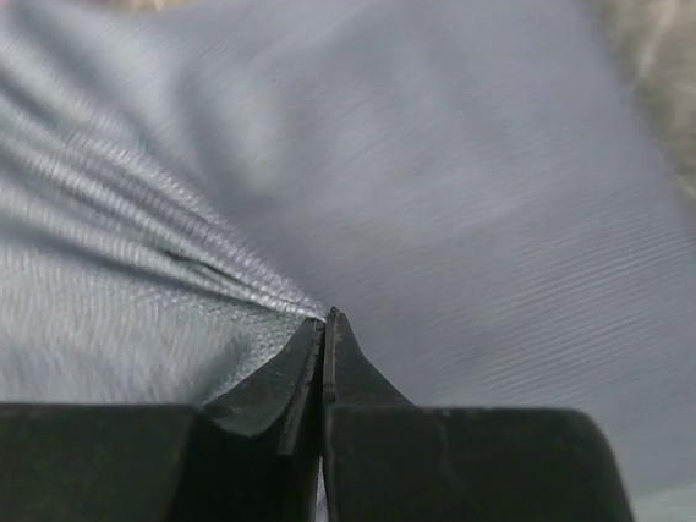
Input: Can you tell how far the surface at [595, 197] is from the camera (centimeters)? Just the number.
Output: 32.2
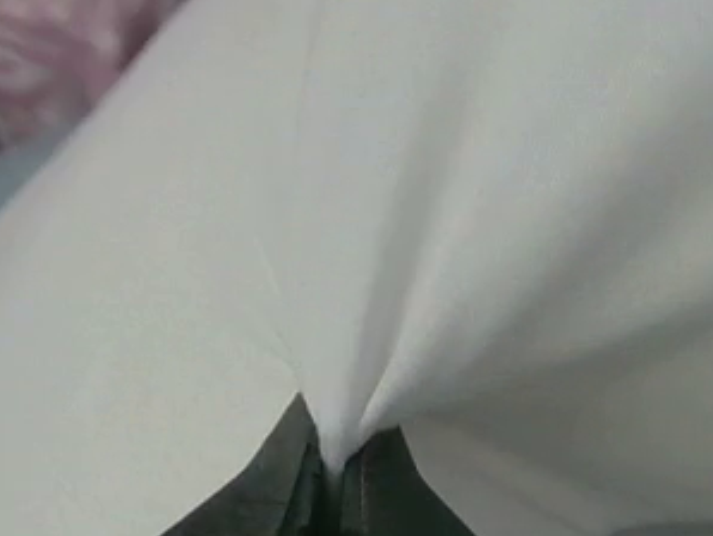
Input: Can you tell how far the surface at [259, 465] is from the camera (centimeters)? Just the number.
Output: 10.8
